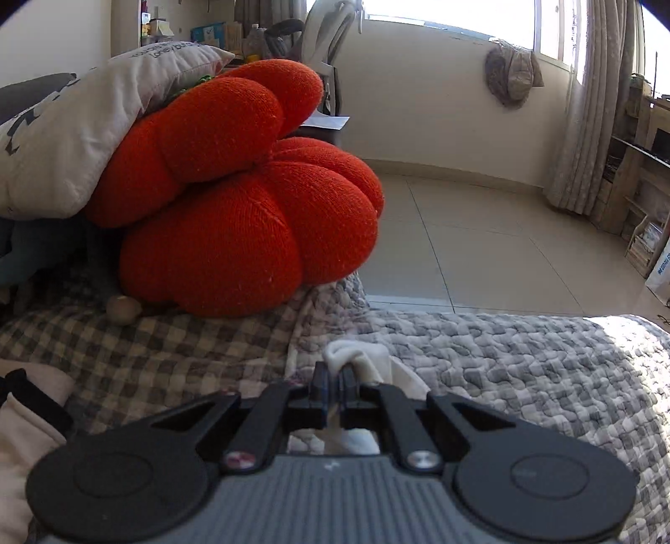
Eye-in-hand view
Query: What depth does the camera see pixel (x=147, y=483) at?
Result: 4.6 centimeters.
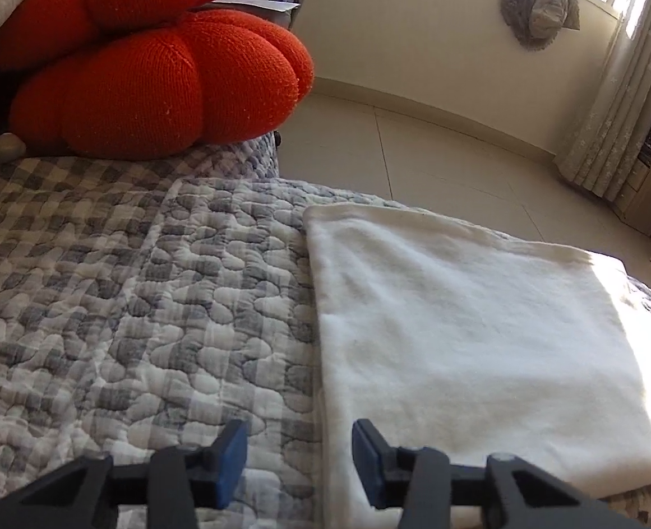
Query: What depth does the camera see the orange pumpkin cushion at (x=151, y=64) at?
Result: 31.3 centimeters.
